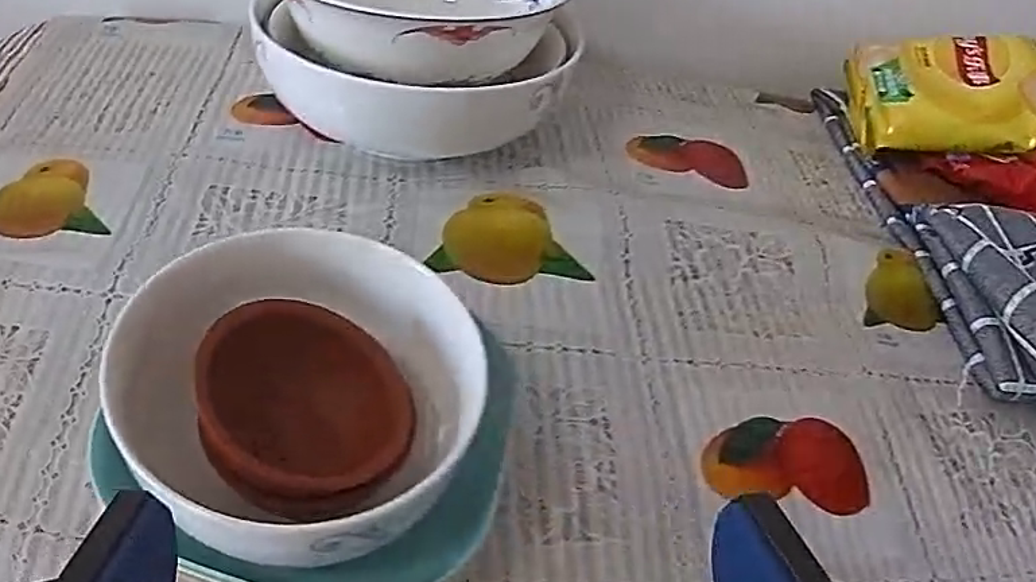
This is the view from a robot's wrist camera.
Considering only the image's vertical axis, the way the larger white bowl at pixel <416, 123> lies from the brown dish at pixel <305, 408> is up.
The depth of the larger white bowl at pixel <416, 123> relative to the brown dish at pixel <305, 408>, from the camera's perspective: farther.
Horizontal centring requires the brown dish at pixel <305, 408> to move toward the right.
